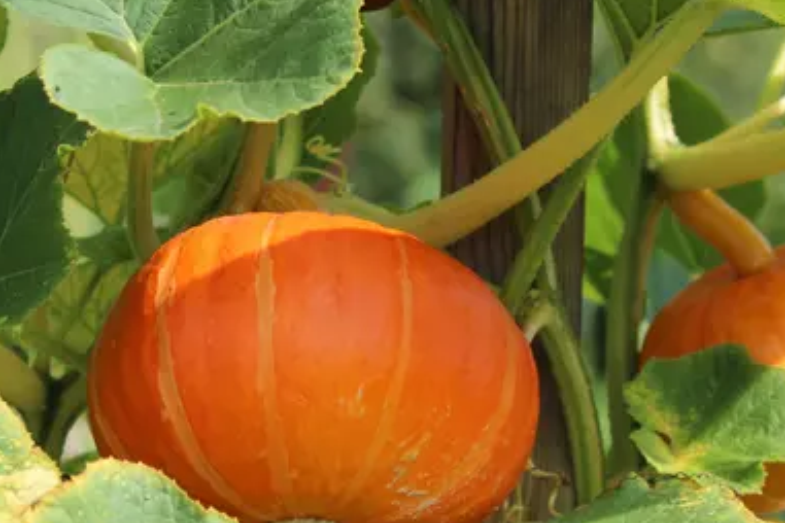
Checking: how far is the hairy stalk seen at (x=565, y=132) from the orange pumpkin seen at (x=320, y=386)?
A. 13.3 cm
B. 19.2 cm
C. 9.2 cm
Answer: A. 13.3 cm
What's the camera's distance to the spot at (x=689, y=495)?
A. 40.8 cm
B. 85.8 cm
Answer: B. 85.8 cm
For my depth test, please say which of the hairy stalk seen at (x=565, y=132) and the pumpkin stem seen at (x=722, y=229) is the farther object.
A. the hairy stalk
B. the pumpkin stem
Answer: B. the pumpkin stem
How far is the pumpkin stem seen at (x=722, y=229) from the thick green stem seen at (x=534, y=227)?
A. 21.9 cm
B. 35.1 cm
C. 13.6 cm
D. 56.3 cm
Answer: C. 13.6 cm
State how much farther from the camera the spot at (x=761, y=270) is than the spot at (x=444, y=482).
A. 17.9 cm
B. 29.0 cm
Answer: A. 17.9 cm
